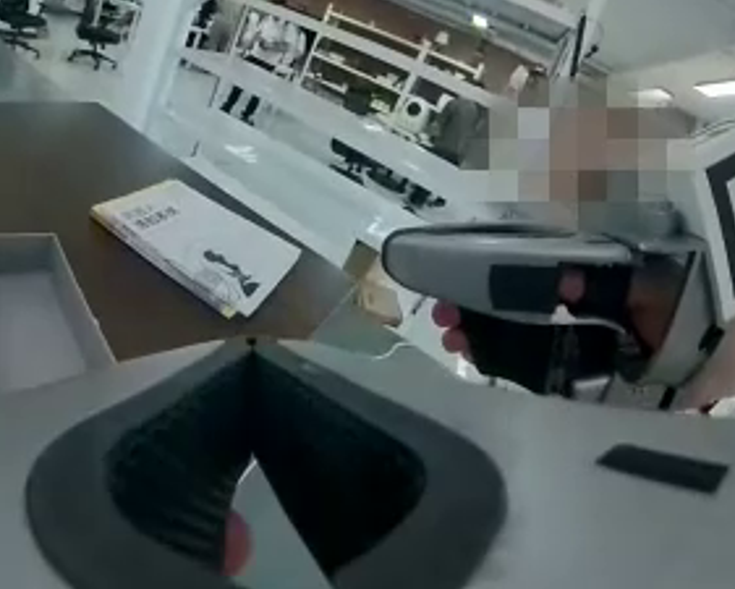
what depth is the surface at (17, 276) at
[A] 68.7 centimetres [B] 33.9 centimetres

B

Looking at this photo, what's the depth of the surface at (1, 14)?
[A] 101.6 centimetres [B] 222.1 centimetres

B

What's the camera's distance to the surface at (45, 218)?
[A] 27.0 centimetres [B] 42.4 centimetres

B

What's the z-distance of the surface at (30, 158) from the camera?
[A] 95.0 centimetres [B] 48.2 centimetres [C] 67.6 centimetres

B

In this picture, how far from the camera is the surface at (260, 249)?
[A] 129.2 centimetres [B] 60.3 centimetres

B

depth of the surface at (168, 100)
[A] 50.7 centimetres [B] 217.4 centimetres [C] 105.0 centimetres

B

Measure the straight-line distance from the surface at (1, 14) to the surface at (168, 100).
[A] 625.5 centimetres [B] 1339.8 centimetres [C] 292.0 centimetres [D] 2869.8 centimetres

C

Compute the norm of the vector from the surface at (45, 218) to the surface at (17, 276).
[A] 7.0 centimetres [B] 25.4 centimetres [C] 13.3 centimetres

C

